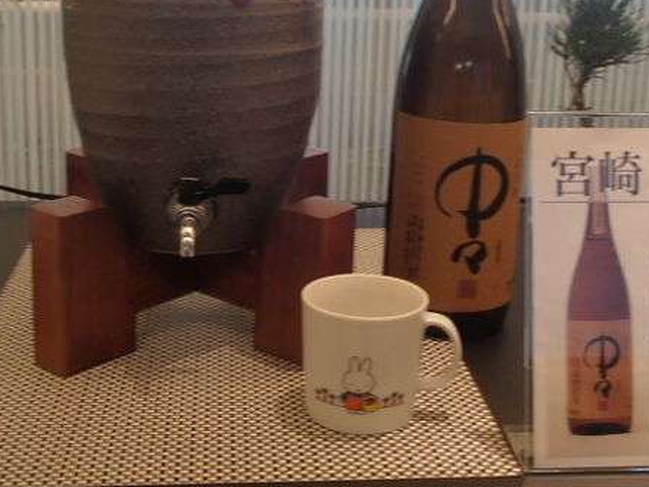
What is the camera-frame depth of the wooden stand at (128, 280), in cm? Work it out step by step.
Opposite edges: (30, 262), (354, 262)
True size across the line of sight ≈ 25.9 cm
Size in pixels = 354 - 30 = 324 px
Focal length ≈ 1050 px
Depth = focal length · true size / size in pixels = 1050 · 25.9 / 324 = 83.9 cm
